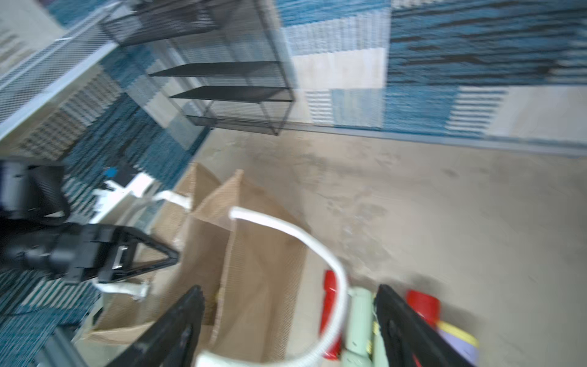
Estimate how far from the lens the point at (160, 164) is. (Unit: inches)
roughly 27.7 inches
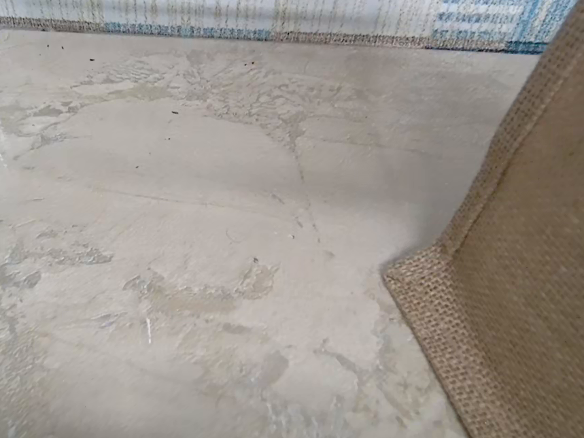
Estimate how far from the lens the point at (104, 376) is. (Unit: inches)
roughly 6.6 inches
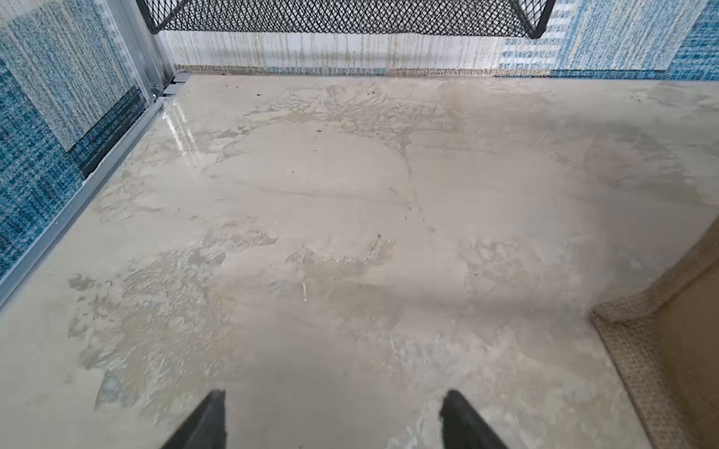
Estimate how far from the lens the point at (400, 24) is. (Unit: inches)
roughly 13.0 inches
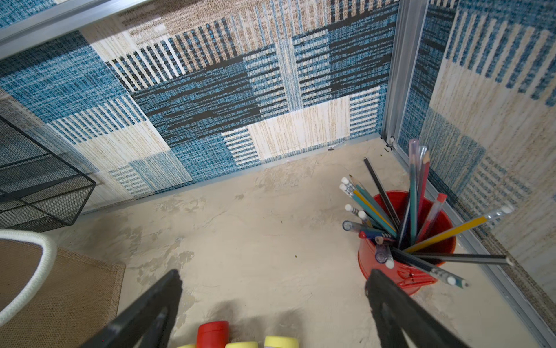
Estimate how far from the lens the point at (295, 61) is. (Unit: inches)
roughly 15.7 inches
